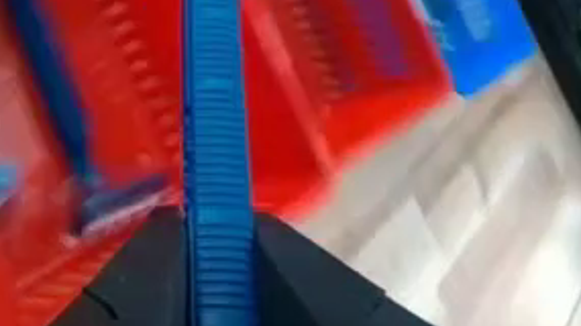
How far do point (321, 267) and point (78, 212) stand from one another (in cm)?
13.2

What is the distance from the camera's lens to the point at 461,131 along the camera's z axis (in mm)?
427

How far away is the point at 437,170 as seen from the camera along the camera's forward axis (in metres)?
0.39

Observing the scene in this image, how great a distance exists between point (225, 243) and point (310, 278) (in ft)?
0.06

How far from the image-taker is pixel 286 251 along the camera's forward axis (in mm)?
91

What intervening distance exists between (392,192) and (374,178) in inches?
0.59

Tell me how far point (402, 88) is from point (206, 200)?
8.49 inches

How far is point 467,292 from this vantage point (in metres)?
0.38

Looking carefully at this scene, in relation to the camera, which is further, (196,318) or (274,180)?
(274,180)

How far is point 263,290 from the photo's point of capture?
0.291 ft

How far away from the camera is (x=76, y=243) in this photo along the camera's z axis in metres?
0.20

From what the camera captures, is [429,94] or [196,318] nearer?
[196,318]

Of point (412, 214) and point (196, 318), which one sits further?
point (412, 214)

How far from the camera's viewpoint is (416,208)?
1.197 ft

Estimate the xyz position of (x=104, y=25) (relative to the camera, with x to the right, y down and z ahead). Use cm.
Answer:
(-6.6, -4.9, 22.8)

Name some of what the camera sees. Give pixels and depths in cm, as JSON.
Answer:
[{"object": "razor", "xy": [213, 56], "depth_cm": 10.9}]

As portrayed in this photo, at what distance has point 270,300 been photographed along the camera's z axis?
3.43 inches

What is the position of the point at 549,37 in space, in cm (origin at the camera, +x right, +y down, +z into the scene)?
(20.2, -10.1, 57.4)
